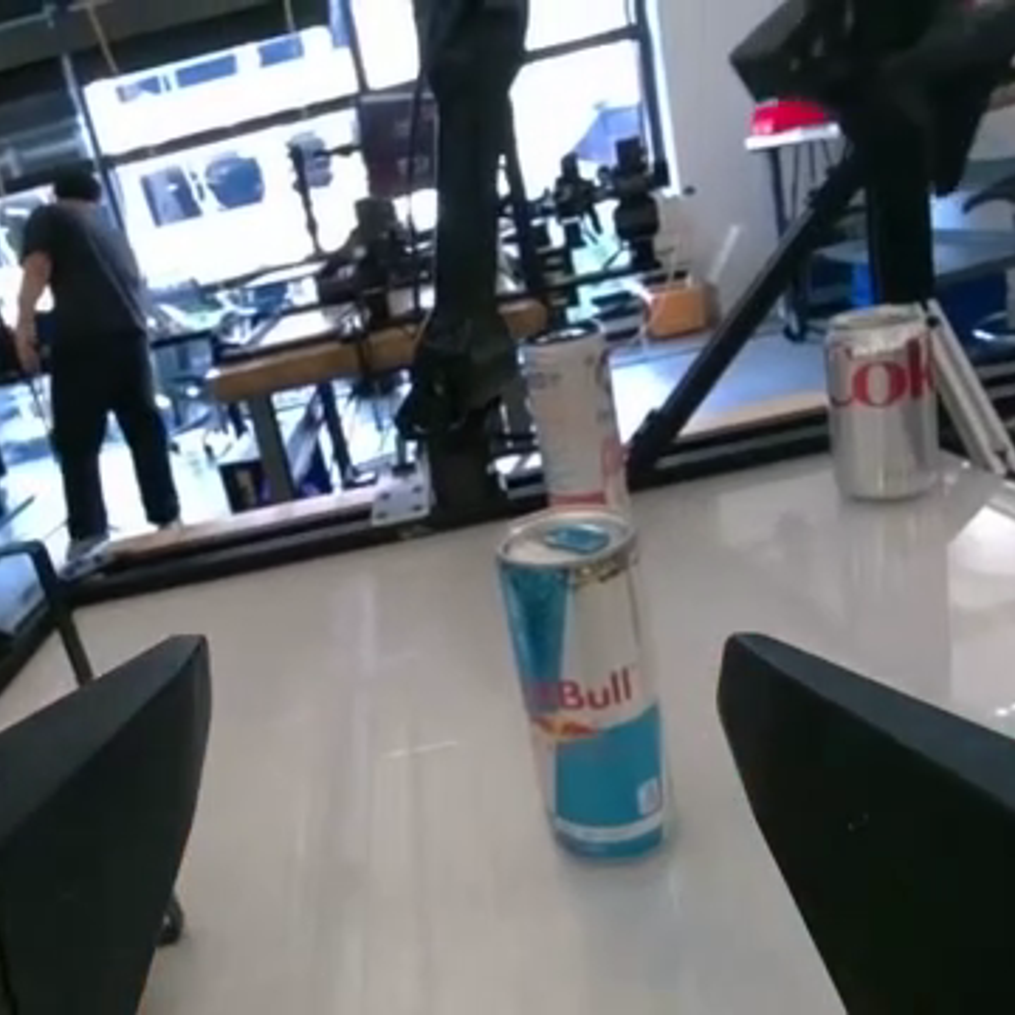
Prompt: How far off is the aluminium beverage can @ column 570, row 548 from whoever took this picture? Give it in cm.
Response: 33 centimetres

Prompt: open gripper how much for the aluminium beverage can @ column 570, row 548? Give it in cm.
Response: 5 centimetres

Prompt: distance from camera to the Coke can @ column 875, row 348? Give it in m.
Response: 0.60 metres

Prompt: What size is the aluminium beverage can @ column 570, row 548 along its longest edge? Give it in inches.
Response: 6 inches

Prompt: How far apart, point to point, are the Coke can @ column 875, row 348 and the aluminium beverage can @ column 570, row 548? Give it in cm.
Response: 39 centimetres

